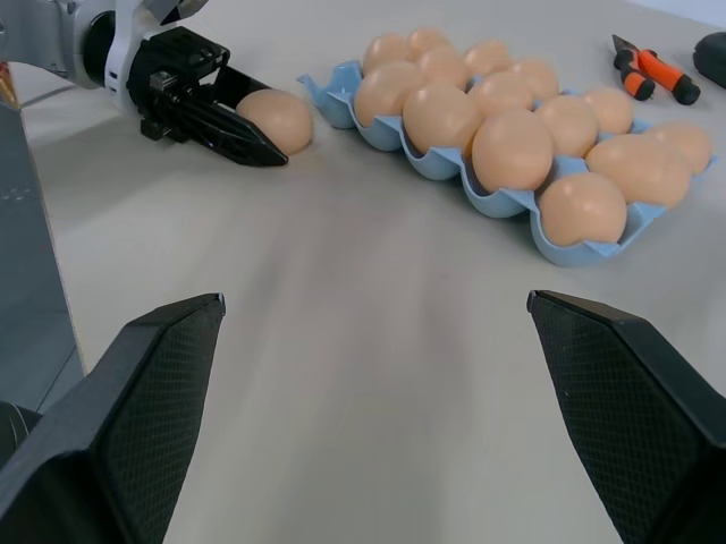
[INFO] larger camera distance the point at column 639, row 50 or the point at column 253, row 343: the point at column 639, row 50
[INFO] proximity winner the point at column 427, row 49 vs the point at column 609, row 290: the point at column 609, row 290
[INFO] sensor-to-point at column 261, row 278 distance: 21.9 cm
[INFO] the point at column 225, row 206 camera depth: 25.7 cm
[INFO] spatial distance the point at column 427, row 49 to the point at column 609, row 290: 22.2 cm
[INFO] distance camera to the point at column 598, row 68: 44.4 cm
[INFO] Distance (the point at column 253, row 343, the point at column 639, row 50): 48.3 cm
